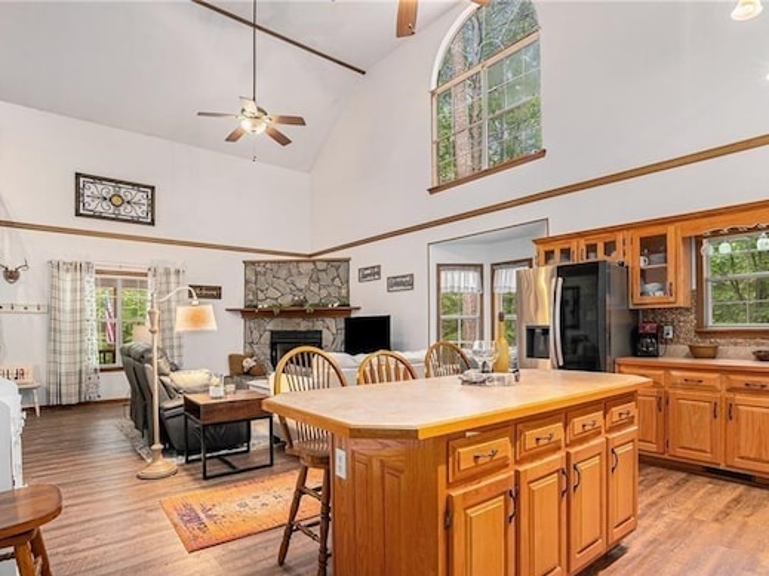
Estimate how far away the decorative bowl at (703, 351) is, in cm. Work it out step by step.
Edges: (689, 351), (718, 351)
Physical size ≈ 25.9 cm
Apparent size = 718 - 689 = 29 px
Focal length ≈ 440 px
Distance from the camera = focal length * physical size / apparent size = 440 * 25.9 / 29 = 393.0 cm
